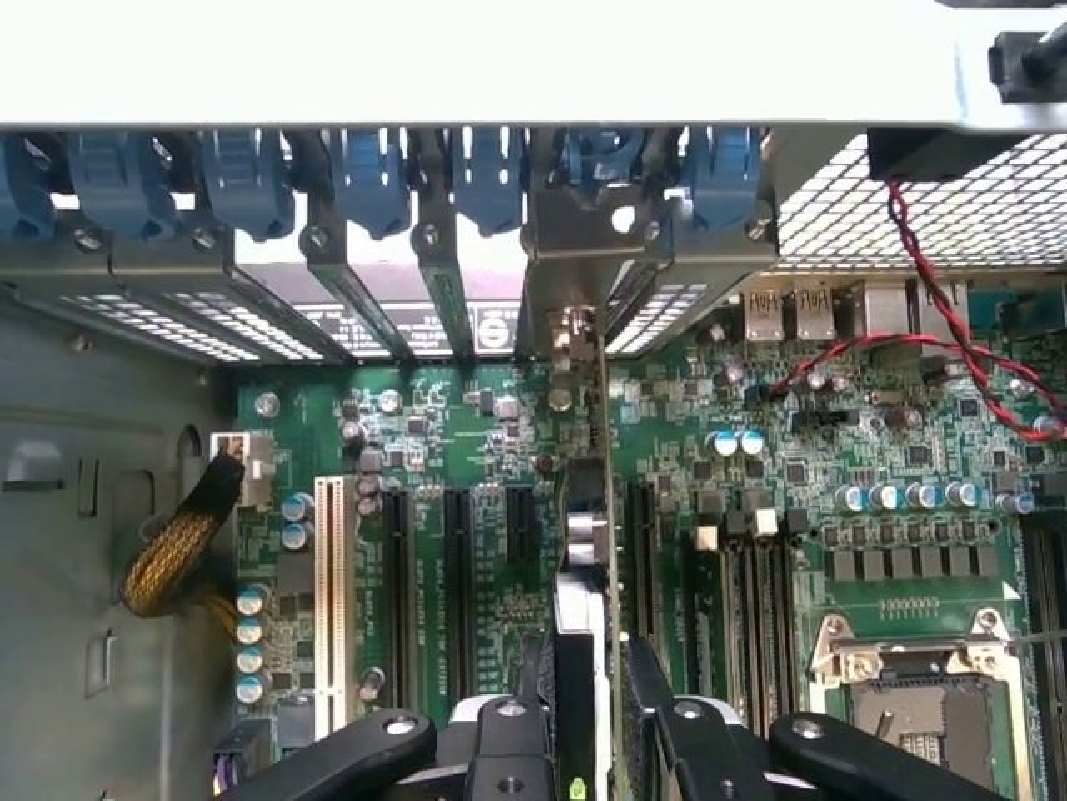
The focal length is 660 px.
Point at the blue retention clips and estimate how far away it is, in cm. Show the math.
Position in the image: (369, 176)
Edge pixels: (340, 187), (405, 179)
Size in the image = sqrt((405 - 340)**2 + (187 - 179)**2) = 65 px
True size ~ 1.1 cm
Distance from the camera = focal length * true size / size in the image = 660 * 1.1 / 65 = 11.2 cm
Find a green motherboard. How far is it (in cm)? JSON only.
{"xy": [799, 466], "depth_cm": 23.0}
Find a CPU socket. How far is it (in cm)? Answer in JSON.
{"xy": [917, 683], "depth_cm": 22.3}
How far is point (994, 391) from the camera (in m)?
0.238
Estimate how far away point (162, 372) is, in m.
0.187
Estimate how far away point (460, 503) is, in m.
0.215
